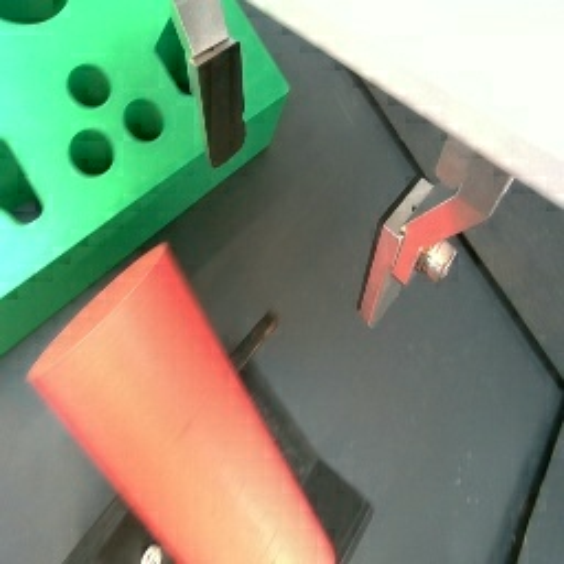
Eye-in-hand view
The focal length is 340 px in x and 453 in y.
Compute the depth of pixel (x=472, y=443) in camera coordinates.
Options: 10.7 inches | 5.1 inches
10.7 inches
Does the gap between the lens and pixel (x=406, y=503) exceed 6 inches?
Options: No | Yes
Yes
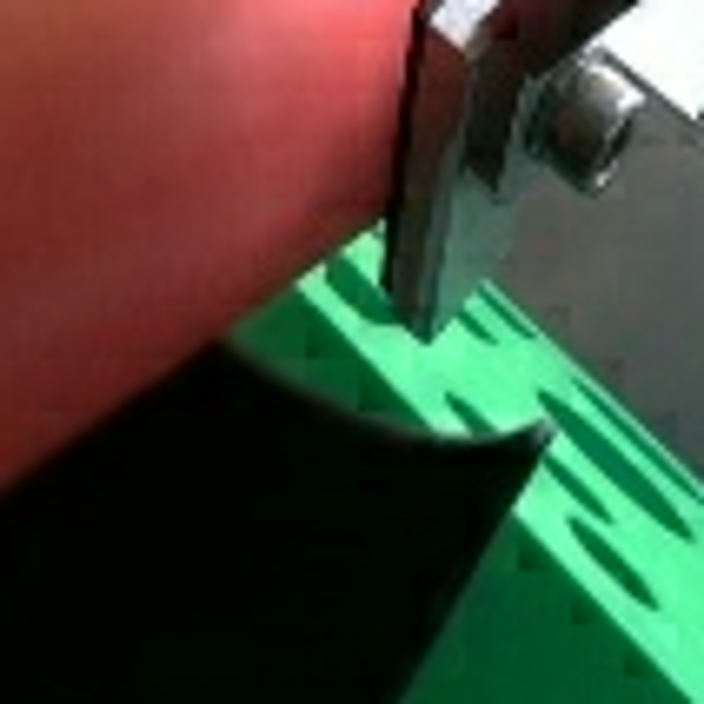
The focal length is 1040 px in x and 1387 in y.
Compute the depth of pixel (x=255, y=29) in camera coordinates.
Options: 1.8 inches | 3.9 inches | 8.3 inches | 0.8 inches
3.9 inches
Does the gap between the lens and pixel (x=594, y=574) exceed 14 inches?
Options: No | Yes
No
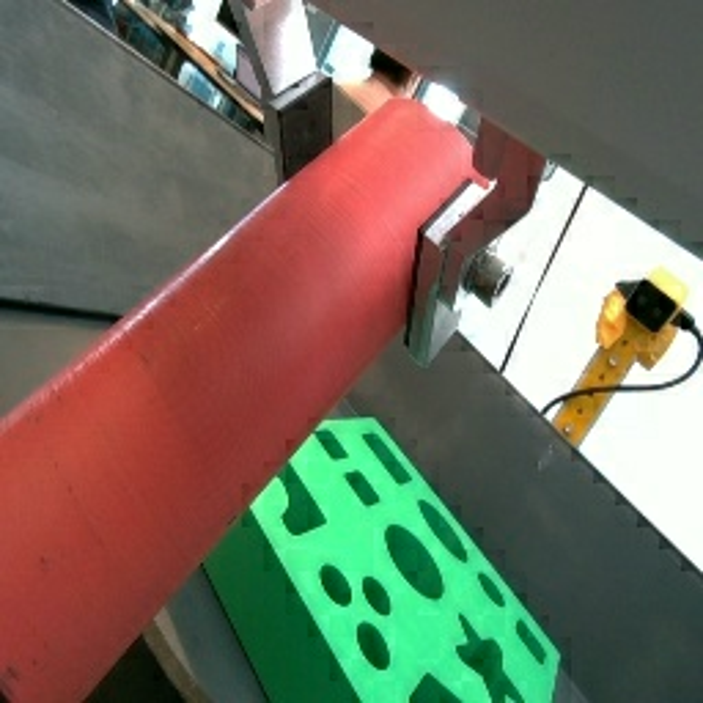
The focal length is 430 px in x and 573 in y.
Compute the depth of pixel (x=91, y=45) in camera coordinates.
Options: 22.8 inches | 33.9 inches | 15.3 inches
15.3 inches
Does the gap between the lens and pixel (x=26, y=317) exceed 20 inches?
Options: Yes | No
No
